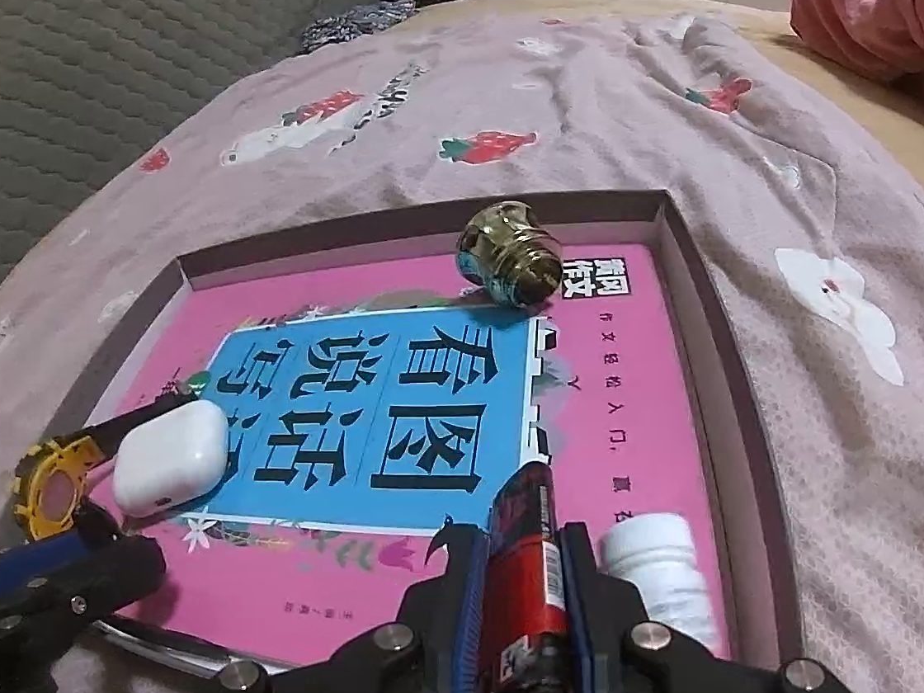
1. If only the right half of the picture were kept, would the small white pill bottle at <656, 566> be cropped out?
no
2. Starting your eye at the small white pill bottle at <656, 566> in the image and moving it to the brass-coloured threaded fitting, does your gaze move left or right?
left
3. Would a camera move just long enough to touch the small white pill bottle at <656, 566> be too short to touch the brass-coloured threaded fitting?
yes
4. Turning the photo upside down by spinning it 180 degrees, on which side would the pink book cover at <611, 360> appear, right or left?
left
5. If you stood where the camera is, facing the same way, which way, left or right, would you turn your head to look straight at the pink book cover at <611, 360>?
right
